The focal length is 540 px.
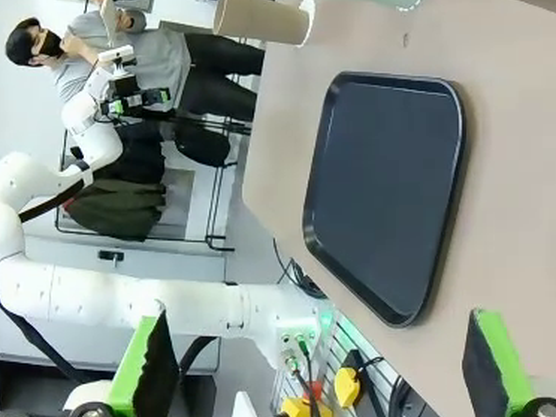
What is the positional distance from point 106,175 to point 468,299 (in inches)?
154.24

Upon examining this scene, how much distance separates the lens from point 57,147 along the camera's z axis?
4069mm

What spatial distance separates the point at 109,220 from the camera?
421.4 centimetres

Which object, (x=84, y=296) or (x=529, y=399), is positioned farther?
(x=84, y=296)

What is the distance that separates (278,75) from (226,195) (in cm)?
363.2

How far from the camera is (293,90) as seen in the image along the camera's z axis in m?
0.963

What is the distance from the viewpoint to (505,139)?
438 mm

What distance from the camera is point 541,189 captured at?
15.53 inches

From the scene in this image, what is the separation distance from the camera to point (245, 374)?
3.940m

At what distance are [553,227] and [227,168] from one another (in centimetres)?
426.8

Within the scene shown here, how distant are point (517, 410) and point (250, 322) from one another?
97.7 cm

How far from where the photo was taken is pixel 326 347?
1.047 meters

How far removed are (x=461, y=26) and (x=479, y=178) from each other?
0.163m

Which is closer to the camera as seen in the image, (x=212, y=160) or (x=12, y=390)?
(x=212, y=160)

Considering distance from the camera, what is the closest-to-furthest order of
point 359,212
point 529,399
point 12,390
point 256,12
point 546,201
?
point 529,399 → point 546,201 → point 359,212 → point 256,12 → point 12,390

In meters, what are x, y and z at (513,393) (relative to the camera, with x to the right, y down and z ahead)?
(0.047, 0.038, 0.099)

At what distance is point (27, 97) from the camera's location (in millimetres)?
3902

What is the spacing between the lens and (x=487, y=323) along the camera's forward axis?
0.122 m

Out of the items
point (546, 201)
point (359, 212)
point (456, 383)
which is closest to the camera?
point (546, 201)

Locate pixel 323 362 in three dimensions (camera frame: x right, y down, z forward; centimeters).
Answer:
(8.8, 30.7, 105.0)

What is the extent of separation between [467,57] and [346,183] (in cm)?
27.2

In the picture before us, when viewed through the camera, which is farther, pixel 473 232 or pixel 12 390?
pixel 12 390

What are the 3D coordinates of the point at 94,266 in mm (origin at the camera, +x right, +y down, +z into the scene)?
(-1545, 501, 4400)
